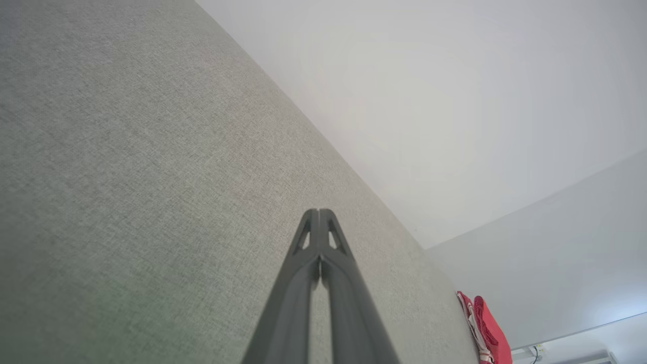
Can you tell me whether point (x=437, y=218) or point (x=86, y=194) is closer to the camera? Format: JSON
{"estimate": "point (x=86, y=194)"}
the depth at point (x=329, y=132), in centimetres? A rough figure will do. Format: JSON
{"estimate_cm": 67}
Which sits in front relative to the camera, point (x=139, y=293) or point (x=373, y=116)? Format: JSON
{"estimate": "point (x=139, y=293)"}
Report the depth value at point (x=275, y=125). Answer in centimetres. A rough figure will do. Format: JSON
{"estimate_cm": 33}
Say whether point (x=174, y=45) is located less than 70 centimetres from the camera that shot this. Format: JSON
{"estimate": true}
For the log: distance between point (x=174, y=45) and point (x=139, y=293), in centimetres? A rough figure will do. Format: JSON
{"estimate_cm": 26}
